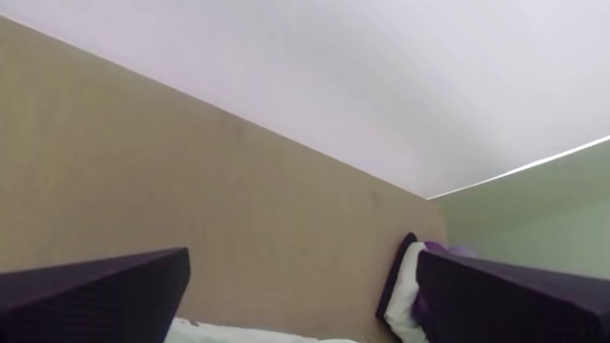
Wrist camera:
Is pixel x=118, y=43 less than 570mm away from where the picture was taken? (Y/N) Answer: Y
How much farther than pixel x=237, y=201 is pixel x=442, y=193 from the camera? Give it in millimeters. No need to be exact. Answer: ~751mm
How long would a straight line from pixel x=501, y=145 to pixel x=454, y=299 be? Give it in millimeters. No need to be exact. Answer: ~903mm
